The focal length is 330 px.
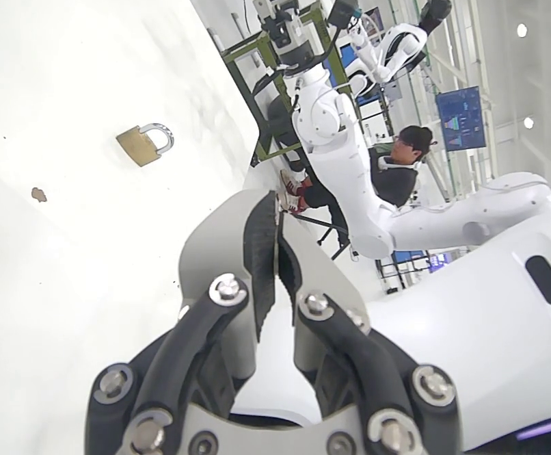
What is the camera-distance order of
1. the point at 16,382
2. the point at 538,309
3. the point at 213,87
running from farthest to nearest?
1. the point at 213,87
2. the point at 538,309
3. the point at 16,382

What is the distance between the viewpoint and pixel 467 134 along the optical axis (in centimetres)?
506.8

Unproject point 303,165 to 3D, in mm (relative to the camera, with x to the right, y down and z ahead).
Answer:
(255, -555, 2937)

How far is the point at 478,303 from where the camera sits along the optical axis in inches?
14.76

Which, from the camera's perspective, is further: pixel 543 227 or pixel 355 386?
pixel 543 227

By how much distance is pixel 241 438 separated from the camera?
61 mm

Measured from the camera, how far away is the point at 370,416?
0.207 ft

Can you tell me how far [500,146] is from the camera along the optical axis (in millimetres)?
5260

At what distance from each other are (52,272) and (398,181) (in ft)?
7.591

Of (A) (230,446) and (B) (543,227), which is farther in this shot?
(B) (543,227)

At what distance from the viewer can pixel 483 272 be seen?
1.310ft

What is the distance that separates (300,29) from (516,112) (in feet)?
20.186

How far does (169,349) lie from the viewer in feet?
0.253

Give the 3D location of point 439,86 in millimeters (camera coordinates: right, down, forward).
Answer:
(2616, -2249, 5034)

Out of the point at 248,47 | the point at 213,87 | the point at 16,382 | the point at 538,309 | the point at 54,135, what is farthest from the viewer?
the point at 248,47

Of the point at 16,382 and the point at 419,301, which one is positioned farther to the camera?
the point at 419,301

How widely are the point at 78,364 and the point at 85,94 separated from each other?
0.275m

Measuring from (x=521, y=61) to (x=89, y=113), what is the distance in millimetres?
6107

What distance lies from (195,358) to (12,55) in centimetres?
35.5

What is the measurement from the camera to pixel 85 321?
28.6 cm

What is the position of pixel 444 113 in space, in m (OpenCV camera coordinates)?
(2.653, -1.778, 4.962)

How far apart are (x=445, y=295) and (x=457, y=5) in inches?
228.25

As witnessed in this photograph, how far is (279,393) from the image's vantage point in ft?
1.388
